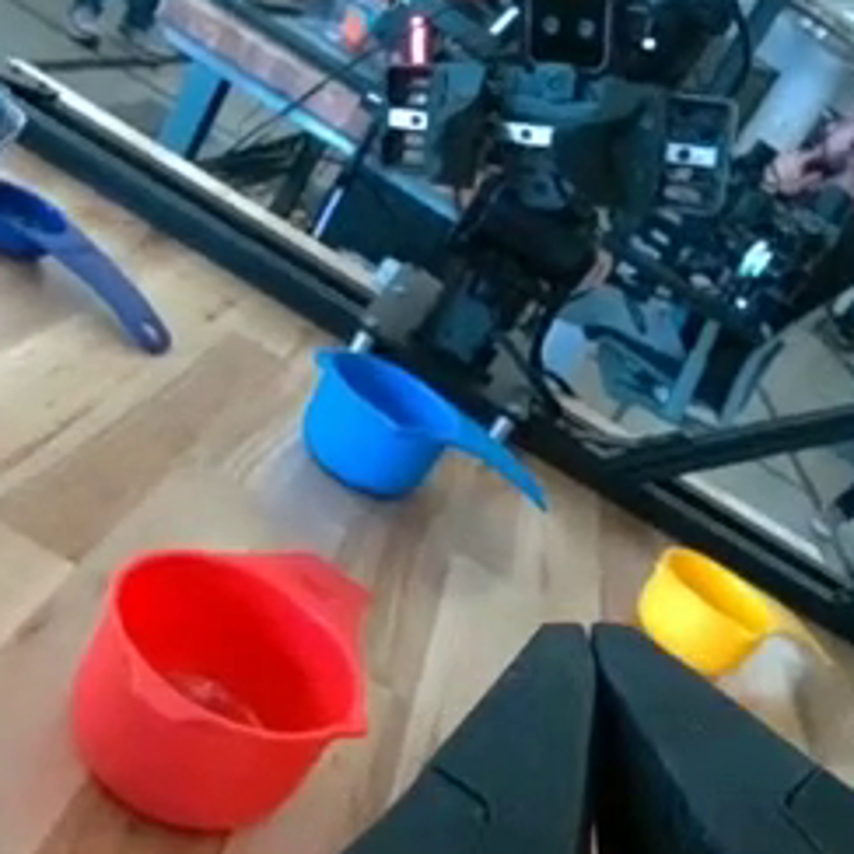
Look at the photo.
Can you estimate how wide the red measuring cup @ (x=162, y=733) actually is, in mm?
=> 82
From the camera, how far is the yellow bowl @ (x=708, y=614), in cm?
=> 60.2
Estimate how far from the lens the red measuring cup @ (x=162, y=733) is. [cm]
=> 29.7
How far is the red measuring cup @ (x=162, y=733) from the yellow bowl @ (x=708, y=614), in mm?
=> 365
